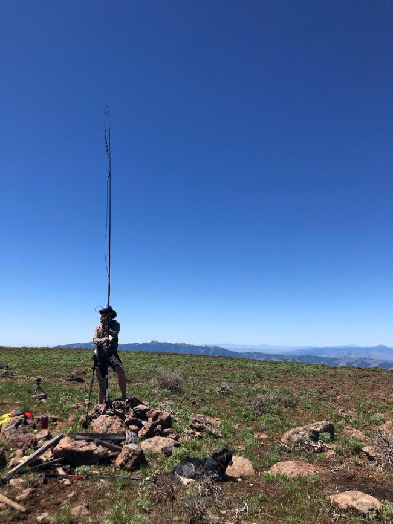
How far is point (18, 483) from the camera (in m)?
4.867
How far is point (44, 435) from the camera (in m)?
6.562
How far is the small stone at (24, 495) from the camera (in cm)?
460.2
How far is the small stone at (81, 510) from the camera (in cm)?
436.3
